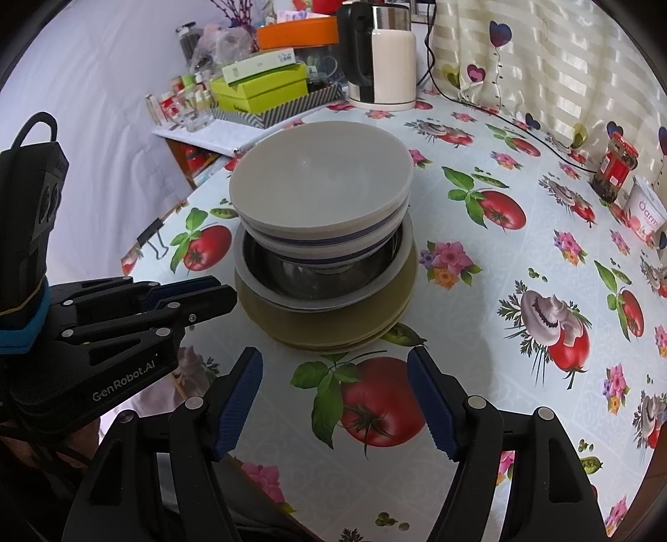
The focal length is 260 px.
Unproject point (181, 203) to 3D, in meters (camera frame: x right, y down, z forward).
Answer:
(-0.230, -0.122, 0.330)

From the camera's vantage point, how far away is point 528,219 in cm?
23.7

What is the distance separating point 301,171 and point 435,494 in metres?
0.246

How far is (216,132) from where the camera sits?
1.546 ft

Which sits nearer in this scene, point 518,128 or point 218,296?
point 218,296

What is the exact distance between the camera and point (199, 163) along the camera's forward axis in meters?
0.819

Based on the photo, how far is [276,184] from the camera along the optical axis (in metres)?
0.153

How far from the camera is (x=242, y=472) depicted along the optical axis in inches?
5.66

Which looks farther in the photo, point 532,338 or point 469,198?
point 469,198

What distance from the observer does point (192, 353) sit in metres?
0.202

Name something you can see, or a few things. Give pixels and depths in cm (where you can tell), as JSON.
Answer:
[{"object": "white cup", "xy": [646, 209]}, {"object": "red-lidded jar", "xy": [615, 171]}, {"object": "steel bowl", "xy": [271, 267], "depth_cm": 19.2}, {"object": "white kettle", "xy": [384, 54]}]

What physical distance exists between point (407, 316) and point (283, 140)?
164 millimetres

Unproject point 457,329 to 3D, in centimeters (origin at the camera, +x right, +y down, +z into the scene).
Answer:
(10.0, 3.7, 18.7)

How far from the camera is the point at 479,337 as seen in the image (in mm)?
180

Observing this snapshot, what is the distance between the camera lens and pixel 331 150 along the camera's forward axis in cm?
16.1

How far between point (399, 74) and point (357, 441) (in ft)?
1.797

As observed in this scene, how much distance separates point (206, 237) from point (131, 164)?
88.2 cm

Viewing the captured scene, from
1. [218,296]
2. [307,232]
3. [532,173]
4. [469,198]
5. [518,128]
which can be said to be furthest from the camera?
[518,128]
